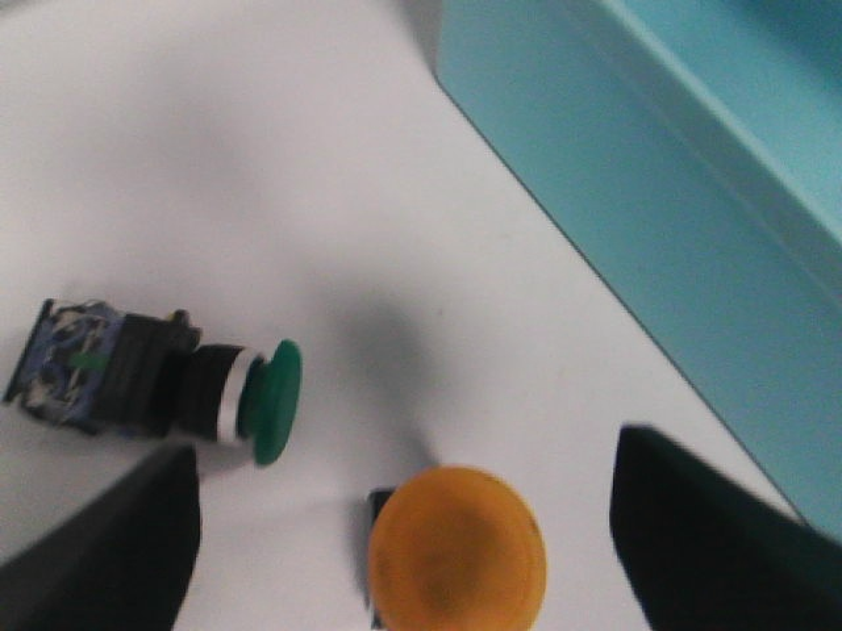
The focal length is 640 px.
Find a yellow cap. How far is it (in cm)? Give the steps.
Position in the image: (457, 561)
Edge pixels: (370, 548), (544, 548)
Span in pixels = 544 − 370 = 174 px
Physical span ≈ 3.7 cm
Distance from the camera = focal length × physical span ÷ span in pixels = 640 × 3.7 ÷ 174 = 13.6 cm
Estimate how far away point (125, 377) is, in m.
0.188
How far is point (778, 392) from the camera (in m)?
0.194
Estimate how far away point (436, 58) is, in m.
0.274
